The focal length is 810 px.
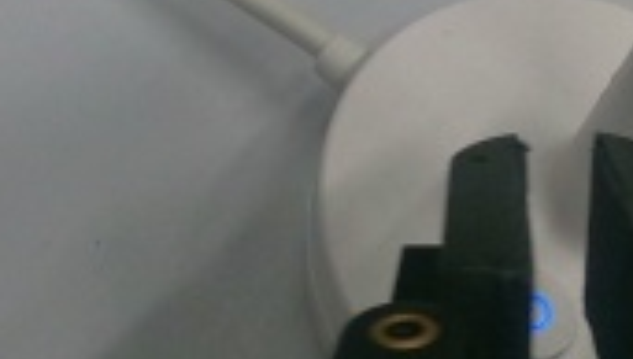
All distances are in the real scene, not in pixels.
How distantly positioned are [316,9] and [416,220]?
78mm

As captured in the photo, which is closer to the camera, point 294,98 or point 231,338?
point 231,338

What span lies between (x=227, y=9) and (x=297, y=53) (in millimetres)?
19

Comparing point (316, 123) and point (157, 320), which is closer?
point (157, 320)

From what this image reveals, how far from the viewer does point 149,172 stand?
0.557 feet

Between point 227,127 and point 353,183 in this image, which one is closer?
point 353,183

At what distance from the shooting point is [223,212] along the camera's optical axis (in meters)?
0.166

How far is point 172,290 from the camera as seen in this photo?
0.158 meters

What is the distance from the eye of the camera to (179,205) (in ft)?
0.547

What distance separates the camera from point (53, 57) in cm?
18.1

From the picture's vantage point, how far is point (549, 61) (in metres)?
0.153

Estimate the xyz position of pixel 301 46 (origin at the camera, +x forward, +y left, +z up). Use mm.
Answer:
(171, 2, 28)

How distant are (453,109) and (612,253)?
0.064 m

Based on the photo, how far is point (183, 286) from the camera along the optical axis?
6.25 inches

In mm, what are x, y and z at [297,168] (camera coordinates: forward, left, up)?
(172, 3, 2)

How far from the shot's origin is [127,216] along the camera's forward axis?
0.165 m

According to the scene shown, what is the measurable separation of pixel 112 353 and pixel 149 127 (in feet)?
0.153
